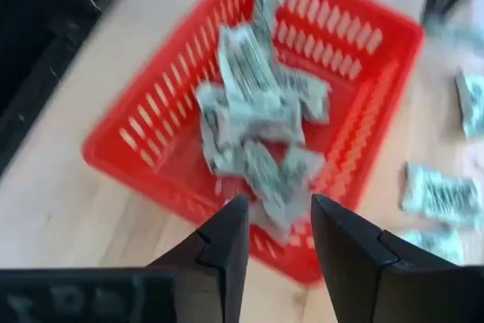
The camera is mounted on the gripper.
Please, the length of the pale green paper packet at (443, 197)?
5.1 cm

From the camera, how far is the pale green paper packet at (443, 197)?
18.9 cm

